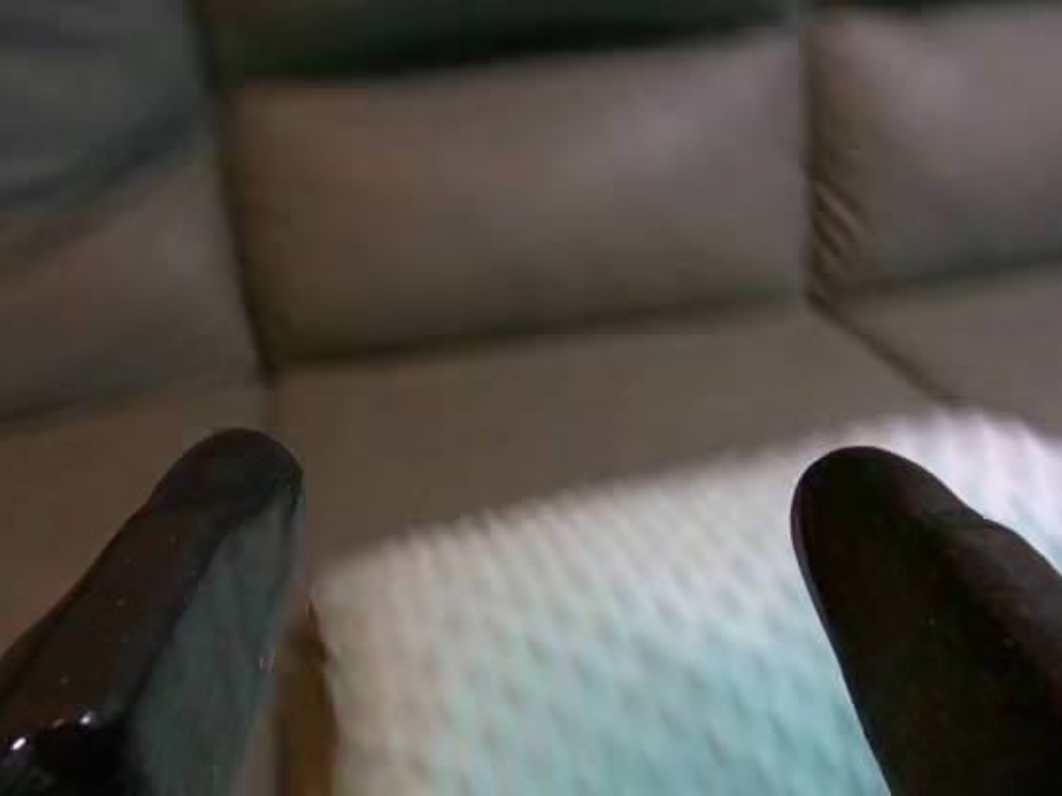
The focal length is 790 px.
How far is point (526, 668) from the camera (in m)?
0.332
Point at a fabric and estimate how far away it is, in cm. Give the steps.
Position in the image: (549, 195)
Opposite edges: (245, 225), (800, 168)
Span in the image = √((800 - 245)² + (225 - 168)²) = 558 px
Physical span ≈ 58.3 cm
Depth = focal length · physical span / span in the image = 790 · 58.3 / 558 = 82.5 cm
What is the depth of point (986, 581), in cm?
7.0
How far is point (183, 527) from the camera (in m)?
0.074
